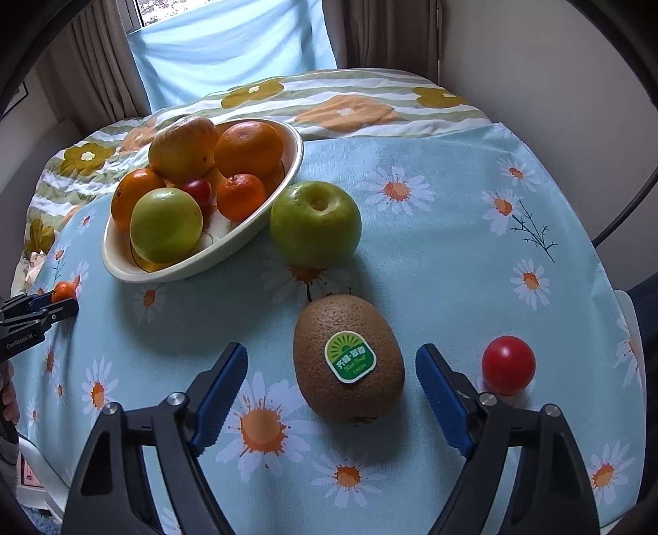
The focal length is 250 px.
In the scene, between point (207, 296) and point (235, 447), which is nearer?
point (235, 447)

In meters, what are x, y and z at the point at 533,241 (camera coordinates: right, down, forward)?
(0.167, -0.033, 0.156)

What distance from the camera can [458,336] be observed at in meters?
0.130

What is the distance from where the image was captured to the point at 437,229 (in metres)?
0.167

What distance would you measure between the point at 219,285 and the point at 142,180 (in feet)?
0.392

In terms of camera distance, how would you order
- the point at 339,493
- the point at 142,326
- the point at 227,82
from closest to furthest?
the point at 339,493 → the point at 142,326 → the point at 227,82

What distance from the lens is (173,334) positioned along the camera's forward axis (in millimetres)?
145

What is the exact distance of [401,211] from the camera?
0.582 feet

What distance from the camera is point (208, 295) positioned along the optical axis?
15.7 centimetres

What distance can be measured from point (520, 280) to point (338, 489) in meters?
0.175

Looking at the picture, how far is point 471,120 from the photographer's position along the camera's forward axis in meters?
0.508

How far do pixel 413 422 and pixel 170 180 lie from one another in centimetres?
26.3

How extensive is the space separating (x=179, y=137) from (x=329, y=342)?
20.5cm

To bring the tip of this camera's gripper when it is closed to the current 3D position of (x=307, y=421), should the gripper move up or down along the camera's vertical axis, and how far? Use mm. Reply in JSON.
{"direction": "down", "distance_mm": 36}

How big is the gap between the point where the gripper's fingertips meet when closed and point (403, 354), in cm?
3.9

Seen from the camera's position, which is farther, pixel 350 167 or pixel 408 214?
pixel 350 167

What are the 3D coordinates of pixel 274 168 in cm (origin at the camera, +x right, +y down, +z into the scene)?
(-4.4, -9.0, 18.5)

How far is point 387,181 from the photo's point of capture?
0.639 ft

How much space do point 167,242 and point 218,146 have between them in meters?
0.091

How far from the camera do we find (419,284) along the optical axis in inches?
5.85

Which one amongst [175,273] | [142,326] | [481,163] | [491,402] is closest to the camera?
[491,402]

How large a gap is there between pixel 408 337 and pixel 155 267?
0.187 m

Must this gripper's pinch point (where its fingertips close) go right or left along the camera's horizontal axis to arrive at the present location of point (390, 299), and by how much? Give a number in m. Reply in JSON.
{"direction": "right", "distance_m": 0.034}

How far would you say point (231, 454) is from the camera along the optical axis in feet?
0.354

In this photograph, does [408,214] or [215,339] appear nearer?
[215,339]

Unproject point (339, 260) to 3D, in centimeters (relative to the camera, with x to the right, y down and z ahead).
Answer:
(0.5, -1.1, 13.6)

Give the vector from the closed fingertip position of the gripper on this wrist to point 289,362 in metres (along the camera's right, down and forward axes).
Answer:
(-0.023, 0.008, 0.003)
